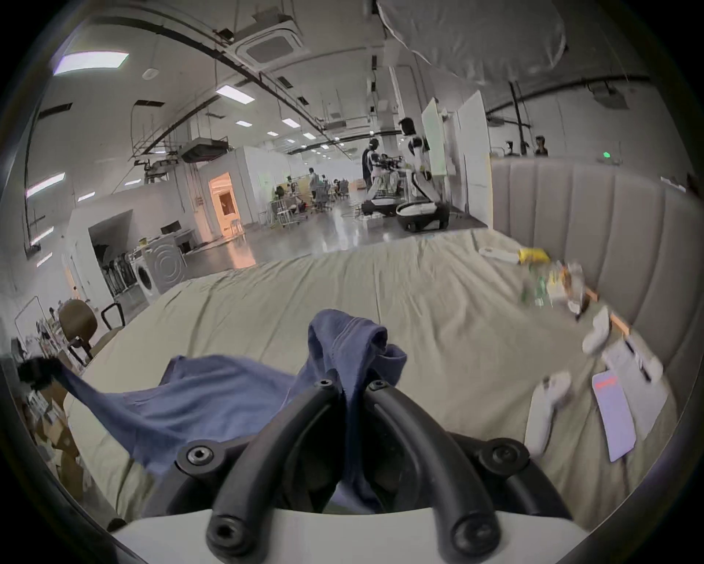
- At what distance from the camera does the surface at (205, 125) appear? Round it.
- About 4.5m.
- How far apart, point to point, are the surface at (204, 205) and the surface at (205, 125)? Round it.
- About 3.0m.
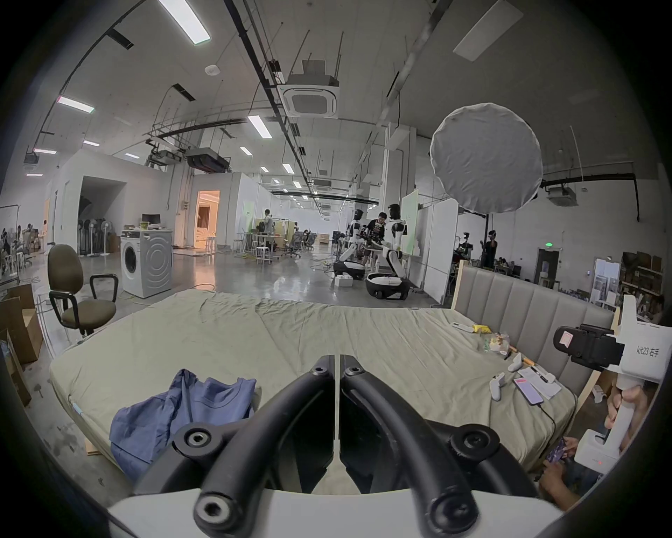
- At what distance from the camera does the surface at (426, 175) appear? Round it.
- About 6.1m.
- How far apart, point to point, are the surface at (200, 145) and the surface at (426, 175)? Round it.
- About 8.3m.
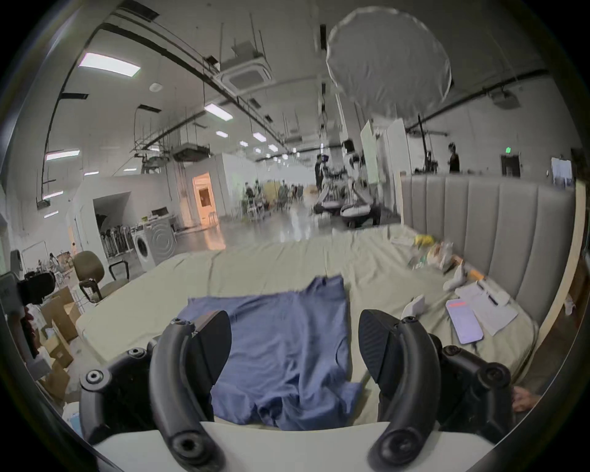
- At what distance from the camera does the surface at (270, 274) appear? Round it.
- About 0.8m.
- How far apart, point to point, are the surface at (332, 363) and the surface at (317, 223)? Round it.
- About 3.4m.
